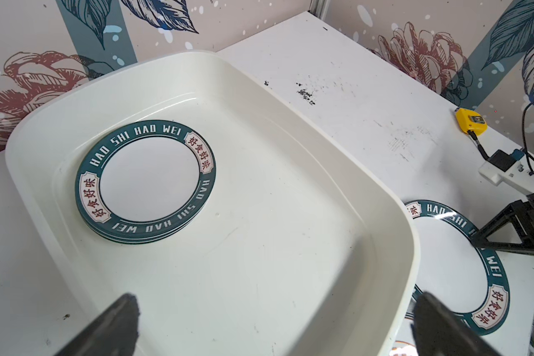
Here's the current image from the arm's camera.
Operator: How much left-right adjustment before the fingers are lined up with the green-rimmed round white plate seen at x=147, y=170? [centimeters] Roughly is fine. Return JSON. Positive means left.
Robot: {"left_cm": 18}
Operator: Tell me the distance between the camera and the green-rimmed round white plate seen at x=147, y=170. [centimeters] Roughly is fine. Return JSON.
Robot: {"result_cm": 41}
